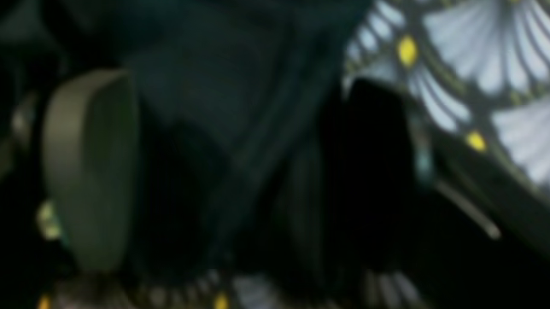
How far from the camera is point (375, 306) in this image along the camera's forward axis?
0.125m

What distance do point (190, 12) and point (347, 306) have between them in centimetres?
8.5

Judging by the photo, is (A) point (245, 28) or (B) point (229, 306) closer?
(A) point (245, 28)

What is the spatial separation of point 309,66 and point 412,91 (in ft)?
0.106

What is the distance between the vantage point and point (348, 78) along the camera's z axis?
0.125 metres

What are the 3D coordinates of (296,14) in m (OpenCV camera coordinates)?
(0.005, -0.031, 0.104)

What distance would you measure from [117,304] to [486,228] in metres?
0.114

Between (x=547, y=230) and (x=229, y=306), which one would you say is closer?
(x=547, y=230)

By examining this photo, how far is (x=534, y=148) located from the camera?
4.54 inches

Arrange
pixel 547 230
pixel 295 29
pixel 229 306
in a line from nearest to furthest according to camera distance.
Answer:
pixel 547 230 < pixel 295 29 < pixel 229 306

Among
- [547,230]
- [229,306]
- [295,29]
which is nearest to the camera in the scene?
[547,230]

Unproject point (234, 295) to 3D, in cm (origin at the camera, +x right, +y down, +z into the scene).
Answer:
(-1.2, 4.0, 13.4)

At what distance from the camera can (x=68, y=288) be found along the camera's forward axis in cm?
14.8

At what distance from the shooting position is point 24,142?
0.075 metres

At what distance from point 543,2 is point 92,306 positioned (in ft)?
0.495

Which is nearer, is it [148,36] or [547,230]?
[547,230]

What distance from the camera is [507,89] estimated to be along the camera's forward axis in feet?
0.382

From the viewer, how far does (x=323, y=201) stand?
0.357ft

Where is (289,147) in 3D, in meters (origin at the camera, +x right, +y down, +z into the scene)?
(0.003, -0.002, 0.106)

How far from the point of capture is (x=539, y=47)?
115 millimetres

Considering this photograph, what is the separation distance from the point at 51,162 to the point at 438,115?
90 millimetres

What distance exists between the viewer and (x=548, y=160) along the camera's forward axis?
0.376 feet
